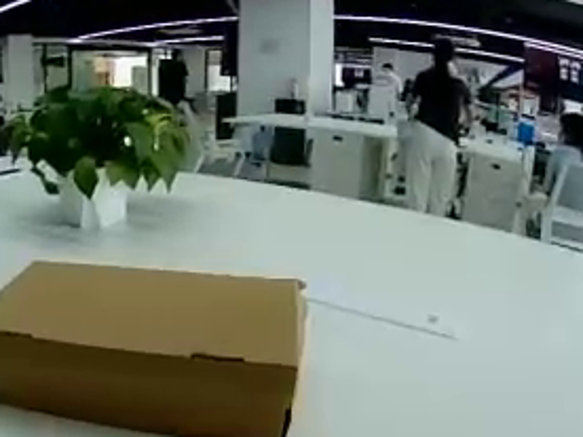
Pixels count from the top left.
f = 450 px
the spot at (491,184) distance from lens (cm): 283.3
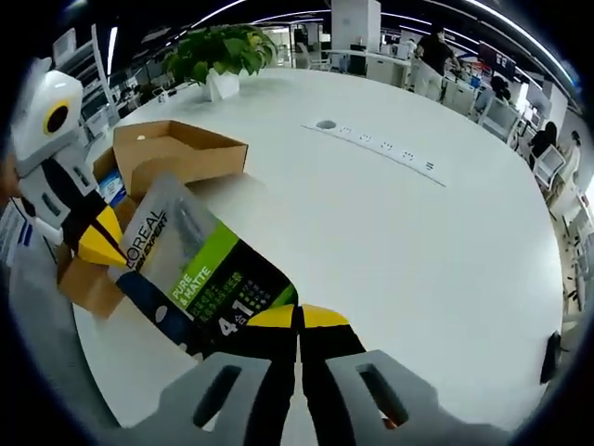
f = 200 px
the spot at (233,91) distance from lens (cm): 55.7
